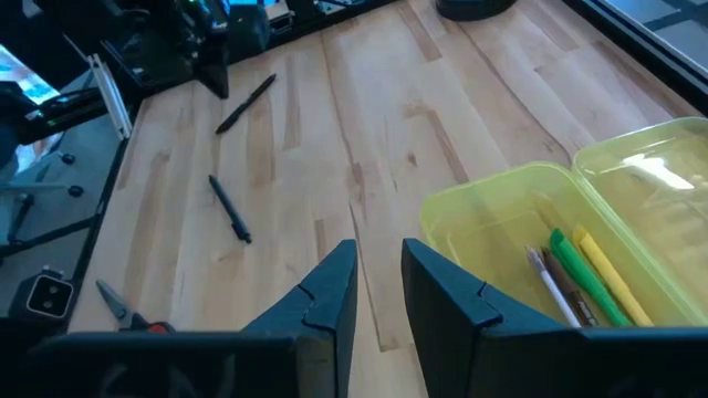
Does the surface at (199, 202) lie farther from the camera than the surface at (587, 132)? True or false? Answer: True.
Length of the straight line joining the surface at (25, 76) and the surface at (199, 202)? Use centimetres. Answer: 310.5 cm.
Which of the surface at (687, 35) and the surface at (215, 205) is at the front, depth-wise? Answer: The surface at (215, 205).
